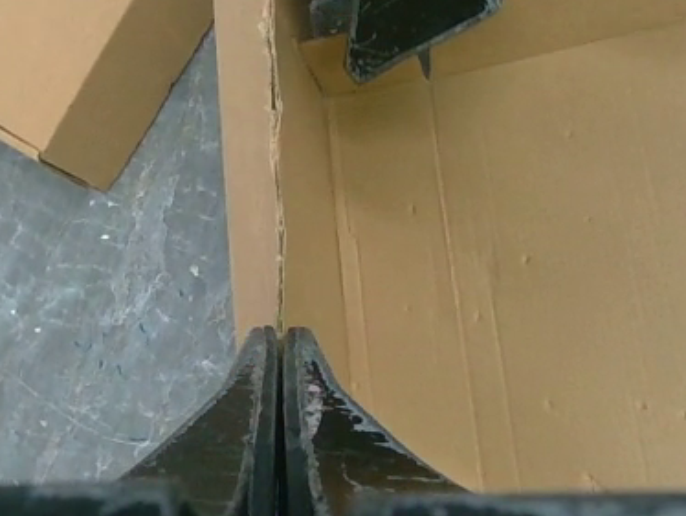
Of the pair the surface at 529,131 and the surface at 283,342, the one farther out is the surface at 529,131.
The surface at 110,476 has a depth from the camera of 39.8 centimetres.
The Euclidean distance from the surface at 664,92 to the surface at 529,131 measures 6.3 centimetres.
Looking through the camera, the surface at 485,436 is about 34.2 centimetres away.
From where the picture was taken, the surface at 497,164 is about 36.5 centimetres away.
